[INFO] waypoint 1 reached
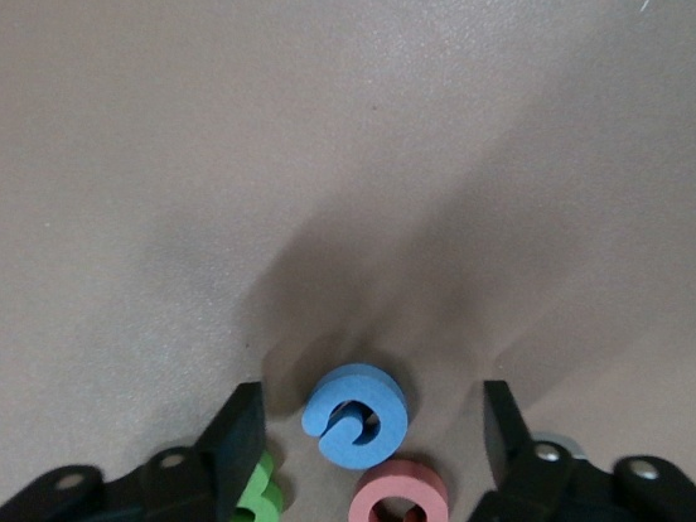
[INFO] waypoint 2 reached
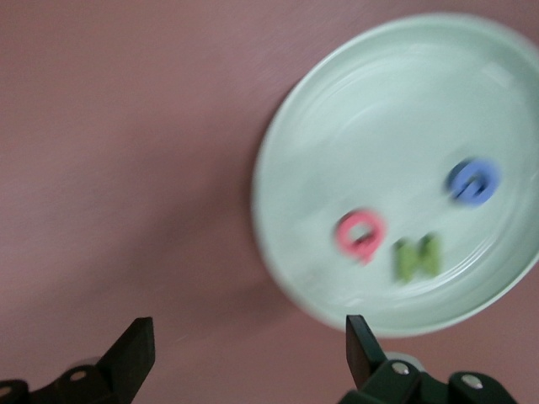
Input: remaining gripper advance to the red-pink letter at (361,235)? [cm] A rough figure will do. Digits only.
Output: 7
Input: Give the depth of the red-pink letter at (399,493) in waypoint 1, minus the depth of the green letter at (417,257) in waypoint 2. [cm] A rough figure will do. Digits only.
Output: -7
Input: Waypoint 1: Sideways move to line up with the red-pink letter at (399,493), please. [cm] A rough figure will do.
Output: 1 right
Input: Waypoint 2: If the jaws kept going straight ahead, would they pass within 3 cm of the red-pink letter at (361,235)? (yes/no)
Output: No.
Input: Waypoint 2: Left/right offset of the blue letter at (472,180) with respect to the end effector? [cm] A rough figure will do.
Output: 15 right
